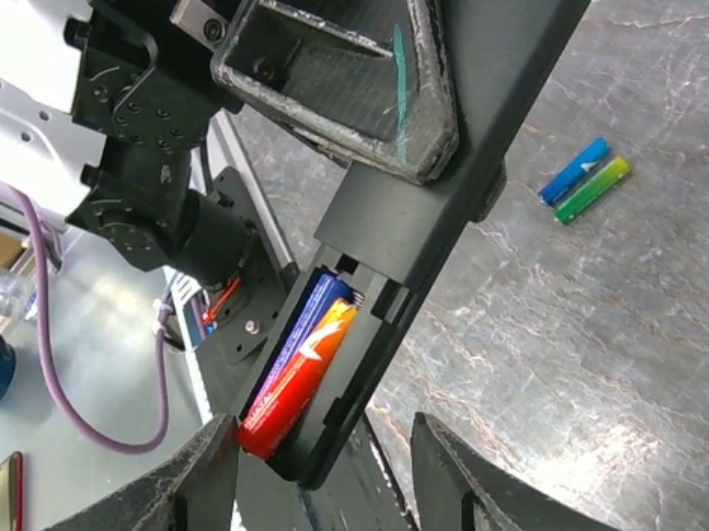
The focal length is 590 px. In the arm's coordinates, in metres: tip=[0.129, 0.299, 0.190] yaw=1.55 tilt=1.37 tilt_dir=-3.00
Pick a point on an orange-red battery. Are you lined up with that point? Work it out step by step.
Orange-red battery: at (266, 424)
Going straight down, the gripper lands at: (323, 426)
Gap right in the picture ≈ -0.006 m
Gap up in the picture ≈ -0.002 m
Picture right, in the arm's axes = (cos(yaw), sin(yaw)) = (cos(1.55), sin(1.55)) = (0.021, 1.000)
Picture up, in the arm's axes = (-sin(yaw), cos(yaw)) = (-1.000, 0.021)
Move = gap right × picture right + gap up × picture up = -0.006 × (0.021, 1.000) + (-0.002) × (-1.000, 0.021) = (0.002, -0.006) m
New position = tip + move = (0.129, 0.299) + (0.002, -0.006) = (0.131, 0.293) m
Distance to move = √(0.002² + (-0.006)²) = 0.006 m
Lined up (within 0.02 m)? 0.006 < 0.02, so yes
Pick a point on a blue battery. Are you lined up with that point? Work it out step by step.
Blue battery: at (570, 175)
Going straight down, the gripper lands at: (323, 426)
Gap right in the picture ≈ 0.041 m
Gap up in the picture ≈ 0.176 m
Picture right, in the arm's axes = (cos(yaw), sin(yaw)) = (cos(1.55), sin(1.55)) = (0.021, 1.000)
Picture up, in the arm's axes = (-sin(yaw), cos(yaw)) = (-1.000, 0.021)
Move = gap right × picture right + gap up × picture up = 0.041 × (0.021, 1.000) + 0.176 × (-1.000, 0.021) = (-0.175, 0.045) m
New position = tip + move = (0.129, 0.299) + (-0.175, 0.045) = (-0.046, 0.344) m
Distance to move = √((-0.175)² + 0.045²) = 0.181 m
Lined up (within 0.02 m)? 0.181 ≥ 0.02, so no
